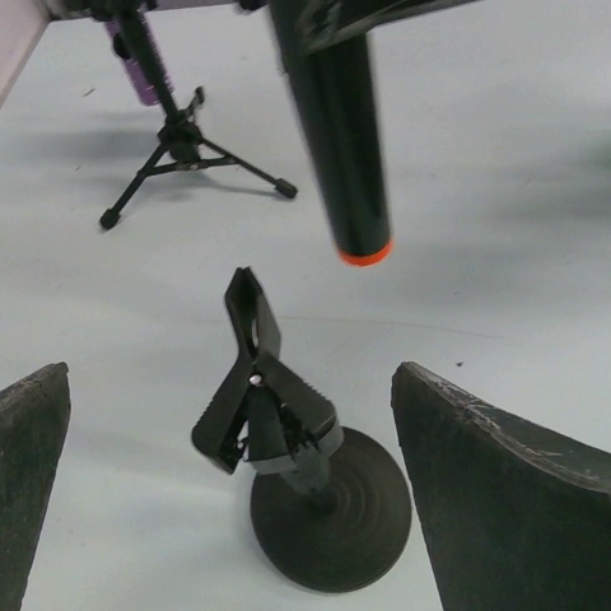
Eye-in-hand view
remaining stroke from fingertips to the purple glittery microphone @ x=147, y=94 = 38.8 cm
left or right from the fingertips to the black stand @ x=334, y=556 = right
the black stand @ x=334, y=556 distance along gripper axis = 2.2 cm
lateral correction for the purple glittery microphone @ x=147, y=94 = left
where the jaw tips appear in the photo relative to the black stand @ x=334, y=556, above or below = above
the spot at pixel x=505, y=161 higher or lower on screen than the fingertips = higher
